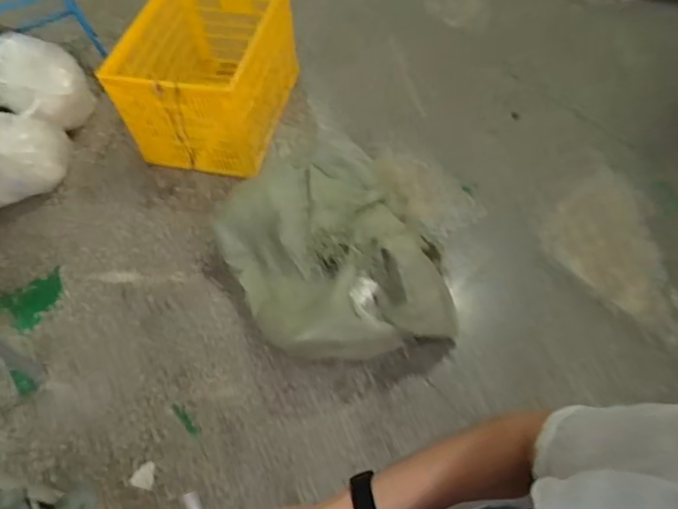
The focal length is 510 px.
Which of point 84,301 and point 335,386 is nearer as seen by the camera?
point 335,386

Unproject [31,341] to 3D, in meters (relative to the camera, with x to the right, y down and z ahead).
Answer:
(-0.987, 0.277, 1.647)

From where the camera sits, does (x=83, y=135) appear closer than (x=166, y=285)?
No

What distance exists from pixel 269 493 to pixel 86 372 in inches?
26.82

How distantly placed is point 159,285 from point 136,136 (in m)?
0.604

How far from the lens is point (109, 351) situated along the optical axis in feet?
5.267

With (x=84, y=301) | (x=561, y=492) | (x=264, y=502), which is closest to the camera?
(x=561, y=492)

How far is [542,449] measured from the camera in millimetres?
402

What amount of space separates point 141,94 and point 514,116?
1474 millimetres

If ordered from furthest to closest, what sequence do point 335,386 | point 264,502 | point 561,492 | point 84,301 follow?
point 84,301
point 335,386
point 264,502
point 561,492

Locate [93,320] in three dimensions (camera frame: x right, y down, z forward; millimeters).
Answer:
(-798, 213, 1668)

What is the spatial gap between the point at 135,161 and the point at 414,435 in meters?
1.523

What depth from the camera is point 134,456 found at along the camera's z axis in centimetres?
142.0

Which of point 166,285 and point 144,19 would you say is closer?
point 166,285

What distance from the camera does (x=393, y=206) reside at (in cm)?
155.2

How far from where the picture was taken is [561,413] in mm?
422

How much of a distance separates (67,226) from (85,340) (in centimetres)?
52.8

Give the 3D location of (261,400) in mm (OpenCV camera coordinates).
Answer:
(-225, 425, 1493)

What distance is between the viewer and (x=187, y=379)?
154.4 cm

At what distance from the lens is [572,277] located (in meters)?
1.624

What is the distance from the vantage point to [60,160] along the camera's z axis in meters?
1.980

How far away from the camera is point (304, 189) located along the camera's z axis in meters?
1.602

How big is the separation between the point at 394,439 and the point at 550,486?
44.75 inches
